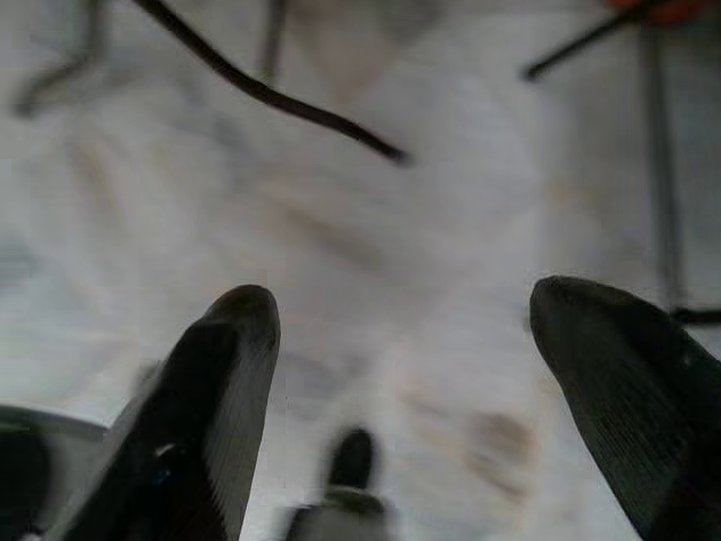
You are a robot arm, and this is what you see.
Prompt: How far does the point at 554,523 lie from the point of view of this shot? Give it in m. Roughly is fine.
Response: 0.63 metres

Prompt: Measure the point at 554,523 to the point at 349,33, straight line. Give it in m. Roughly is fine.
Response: 0.84 metres

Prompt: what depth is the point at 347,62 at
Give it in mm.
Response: 811 millimetres

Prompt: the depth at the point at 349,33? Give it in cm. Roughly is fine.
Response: 82 centimetres

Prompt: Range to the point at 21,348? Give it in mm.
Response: 729 millimetres

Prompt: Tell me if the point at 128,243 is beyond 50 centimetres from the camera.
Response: yes

